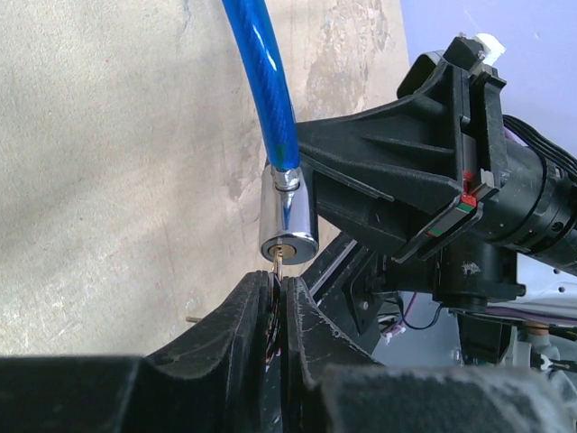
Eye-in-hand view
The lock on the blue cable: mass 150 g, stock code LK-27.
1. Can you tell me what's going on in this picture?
One black robot gripper holds a silver lock with a blue cable while another dark gripper in the foreground holds a key in its keyhole, above a pale, worn surface.
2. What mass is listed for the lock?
The lock's listed mass is 150 g.
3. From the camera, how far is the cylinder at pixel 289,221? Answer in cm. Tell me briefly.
Roughly 15.3cm.
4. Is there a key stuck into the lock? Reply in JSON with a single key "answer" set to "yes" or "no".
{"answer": "yes"}
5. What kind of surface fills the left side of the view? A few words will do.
A pale, worn, beige surface
